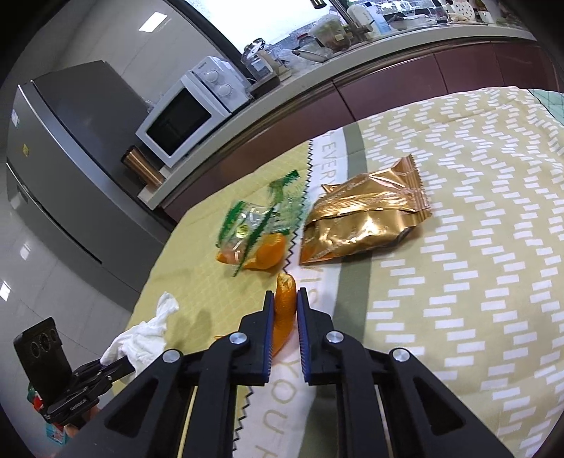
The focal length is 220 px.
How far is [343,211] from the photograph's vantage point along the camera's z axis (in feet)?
0.479

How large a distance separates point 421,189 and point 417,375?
0.119 metres

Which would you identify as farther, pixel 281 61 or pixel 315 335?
pixel 281 61

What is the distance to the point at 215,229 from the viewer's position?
0.311 metres

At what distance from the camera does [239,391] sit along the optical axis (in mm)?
128

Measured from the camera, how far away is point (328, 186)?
183mm

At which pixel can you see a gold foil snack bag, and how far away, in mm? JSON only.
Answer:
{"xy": [363, 218], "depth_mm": 135}

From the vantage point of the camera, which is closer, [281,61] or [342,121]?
[342,121]

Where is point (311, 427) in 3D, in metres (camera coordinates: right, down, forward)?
(0.015, 0.103, 0.088)

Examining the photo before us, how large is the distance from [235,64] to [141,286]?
1.224 m

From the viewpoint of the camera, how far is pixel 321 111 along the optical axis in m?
0.490

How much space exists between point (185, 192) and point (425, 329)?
75.3 cm

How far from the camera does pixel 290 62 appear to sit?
692mm

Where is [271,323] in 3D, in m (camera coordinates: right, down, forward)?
(-0.005, 0.036, 0.092)

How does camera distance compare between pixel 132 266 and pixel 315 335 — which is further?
pixel 132 266

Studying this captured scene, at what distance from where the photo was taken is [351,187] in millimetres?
148

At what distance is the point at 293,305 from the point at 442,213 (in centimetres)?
11.7

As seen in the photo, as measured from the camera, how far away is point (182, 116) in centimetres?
65.1

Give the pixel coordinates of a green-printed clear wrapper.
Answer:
(261,220)

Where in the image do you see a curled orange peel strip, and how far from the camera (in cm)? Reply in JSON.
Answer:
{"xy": [284, 309], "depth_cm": 11.7}
